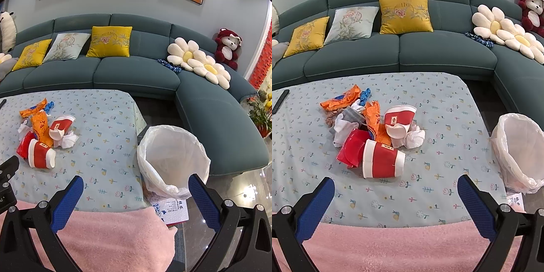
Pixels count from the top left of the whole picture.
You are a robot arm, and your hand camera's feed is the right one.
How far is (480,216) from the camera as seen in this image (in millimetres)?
76

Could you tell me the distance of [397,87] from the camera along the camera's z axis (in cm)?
53.2

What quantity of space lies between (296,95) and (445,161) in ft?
2.145

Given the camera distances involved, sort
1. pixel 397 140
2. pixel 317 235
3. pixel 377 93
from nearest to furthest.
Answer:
pixel 317 235 → pixel 397 140 → pixel 377 93

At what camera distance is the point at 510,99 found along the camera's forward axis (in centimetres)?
73.9

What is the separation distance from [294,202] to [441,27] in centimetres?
152.5

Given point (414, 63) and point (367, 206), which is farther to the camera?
point (414, 63)

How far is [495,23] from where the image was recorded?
0.999 m

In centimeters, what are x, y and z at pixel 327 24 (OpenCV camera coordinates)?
(-74.7, -106.9, 102.2)

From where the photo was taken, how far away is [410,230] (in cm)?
25.1

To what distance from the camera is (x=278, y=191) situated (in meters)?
0.289

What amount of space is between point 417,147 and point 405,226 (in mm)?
193

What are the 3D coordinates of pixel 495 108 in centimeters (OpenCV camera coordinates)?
(72.1, -21.6, 110.1)

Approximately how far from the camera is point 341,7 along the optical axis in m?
0.986

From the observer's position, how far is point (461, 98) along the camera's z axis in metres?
0.496

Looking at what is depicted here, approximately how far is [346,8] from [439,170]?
1.484 metres

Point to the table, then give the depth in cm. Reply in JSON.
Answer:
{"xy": [444, 110], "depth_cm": 46.1}

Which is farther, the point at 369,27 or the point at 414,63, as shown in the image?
the point at 369,27
